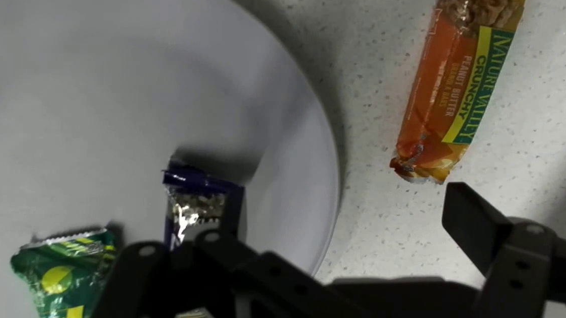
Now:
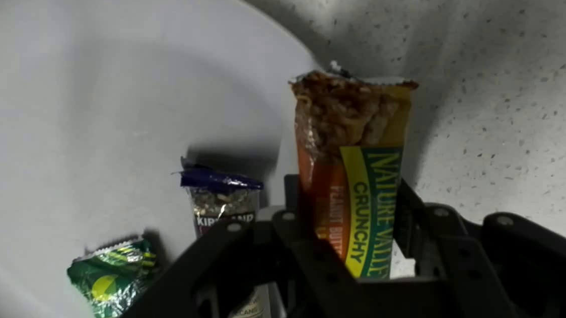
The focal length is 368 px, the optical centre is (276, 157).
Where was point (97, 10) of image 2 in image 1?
[125, 1]
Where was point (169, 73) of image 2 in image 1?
[178, 74]
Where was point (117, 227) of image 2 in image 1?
[78, 218]
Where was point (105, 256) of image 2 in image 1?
[59, 246]
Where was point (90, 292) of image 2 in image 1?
[40, 283]
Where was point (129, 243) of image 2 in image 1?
[89, 234]
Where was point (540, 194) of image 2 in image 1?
[442, 225]
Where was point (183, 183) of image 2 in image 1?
[165, 181]
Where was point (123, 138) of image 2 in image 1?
[112, 127]
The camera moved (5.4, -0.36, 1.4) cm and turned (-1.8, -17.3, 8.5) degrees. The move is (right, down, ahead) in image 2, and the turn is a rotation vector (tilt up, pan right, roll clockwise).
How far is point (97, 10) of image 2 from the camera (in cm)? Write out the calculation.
Match in image 1: (125, 1)
Lens distortion: small
Without the rotation = (125, 1) rotated by (1.8, 17.3, -8.5) degrees = (222, 15)
Shift in x = 222 - 97 = 125 px
Pixels from centre = 222 - 276 = -54 px
Depth = (focal length * move right - pixels from centre * move ahead) / shift = (368 * 5.4 - (-54) * 1.4) / 125 = (1987.2 - (-75.6)) / 125 = 2062.8 / 125 = 16.5 cm
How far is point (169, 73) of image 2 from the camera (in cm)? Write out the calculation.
Match in image 1: (178, 74)
Lens distortion: small
Without the rotation = (178, 74) rotated by (1.8, 17.3, -8.5) degrees = (279, 72)
Shift in x = 279 - 169 = 110 px
Pixels from centre = 279 - 276 = 3 px
Depth = (focal length * move right - pixels from centre * move ahead) / shift = (368 * 5.4 - 3 * 1.4) / 110 = (1987.2 - 4.2) / 110 = 1983 / 110 = 18.0 cm
